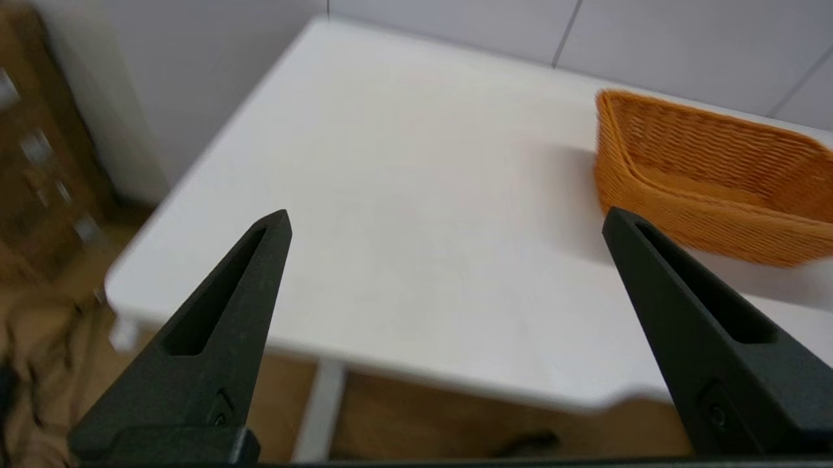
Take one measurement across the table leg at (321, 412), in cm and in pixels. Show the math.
Physical span ≈ 7.3 cm
Edge pixels: (305, 409), (337, 416)
Span in the image = √((337 - 305)² + (416 - 409)²) = 33 px
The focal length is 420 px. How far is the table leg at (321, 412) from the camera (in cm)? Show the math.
Depth = focal length × physical span / span in the image = 420 × 7.3 / 33 = 92.9 cm
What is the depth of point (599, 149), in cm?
50.0
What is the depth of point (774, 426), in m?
0.065
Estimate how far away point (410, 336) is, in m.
0.341
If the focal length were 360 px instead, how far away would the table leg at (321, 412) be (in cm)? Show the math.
Depth = focal length × physical span / span in the image = 360 × 7.3 / 33 = 79.6 cm
